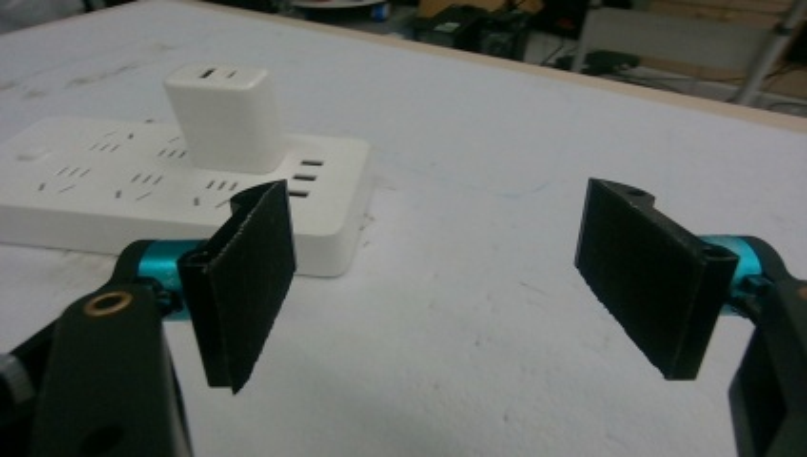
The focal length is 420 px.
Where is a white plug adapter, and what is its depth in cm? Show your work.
Location: (219, 94)
Edge pixels: (212, 65), (239, 172)
Apparent size = √((239 − 212)² + (172 − 65)²) = 110 px
Real size ≈ 5.4 cm
Distance from the camera = focal length × real size ÷ apparent size = 420 × 5.4 ÷ 110 = 20.6 cm
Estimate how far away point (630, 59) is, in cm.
213.6
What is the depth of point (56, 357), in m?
0.06
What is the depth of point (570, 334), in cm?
18.6
